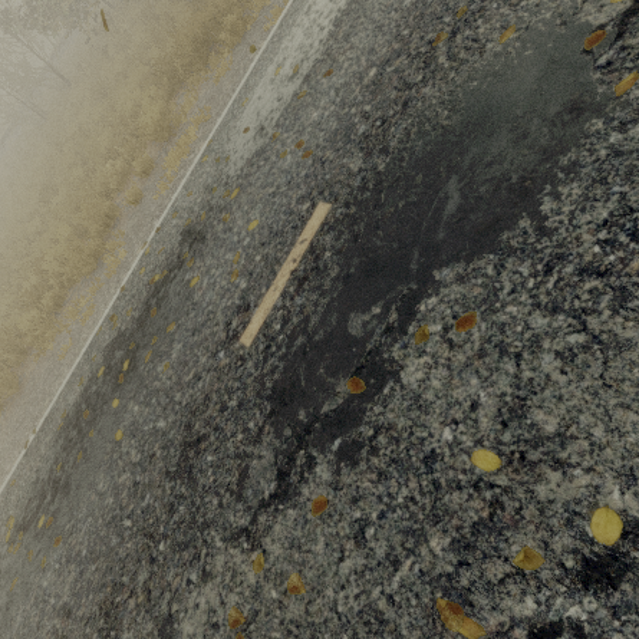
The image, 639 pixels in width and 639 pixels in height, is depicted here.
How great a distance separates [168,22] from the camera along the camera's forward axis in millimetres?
11688

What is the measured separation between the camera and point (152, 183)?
8274 millimetres

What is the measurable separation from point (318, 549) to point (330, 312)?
168 centimetres

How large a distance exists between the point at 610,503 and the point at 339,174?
127 inches

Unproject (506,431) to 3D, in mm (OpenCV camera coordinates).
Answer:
(969, 593, 2585)

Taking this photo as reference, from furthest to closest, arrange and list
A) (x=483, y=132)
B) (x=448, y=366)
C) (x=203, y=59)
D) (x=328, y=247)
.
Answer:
(x=203, y=59) → (x=328, y=247) → (x=483, y=132) → (x=448, y=366)

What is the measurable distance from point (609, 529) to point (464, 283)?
1498 millimetres

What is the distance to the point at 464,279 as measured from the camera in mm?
3099

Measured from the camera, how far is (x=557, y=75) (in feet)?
10.9

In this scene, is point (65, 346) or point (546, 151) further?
point (65, 346)

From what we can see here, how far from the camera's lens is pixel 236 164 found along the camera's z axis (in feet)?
19.3

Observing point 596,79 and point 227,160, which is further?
point 227,160

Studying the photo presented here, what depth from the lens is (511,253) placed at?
299 cm

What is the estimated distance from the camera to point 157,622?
3391 mm

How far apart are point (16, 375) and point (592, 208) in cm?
912

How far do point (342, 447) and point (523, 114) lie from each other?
260 centimetres

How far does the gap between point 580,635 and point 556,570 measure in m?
0.24

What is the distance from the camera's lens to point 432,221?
344cm

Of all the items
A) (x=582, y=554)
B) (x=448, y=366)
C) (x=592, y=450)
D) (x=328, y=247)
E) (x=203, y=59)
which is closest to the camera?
(x=582, y=554)

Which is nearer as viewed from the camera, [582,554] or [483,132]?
[582,554]

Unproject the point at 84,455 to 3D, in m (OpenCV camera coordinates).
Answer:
(-2.81, 1.61, 5.15)

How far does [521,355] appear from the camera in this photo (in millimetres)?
2702

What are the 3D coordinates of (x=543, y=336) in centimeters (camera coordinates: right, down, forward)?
(120, 9, 268)
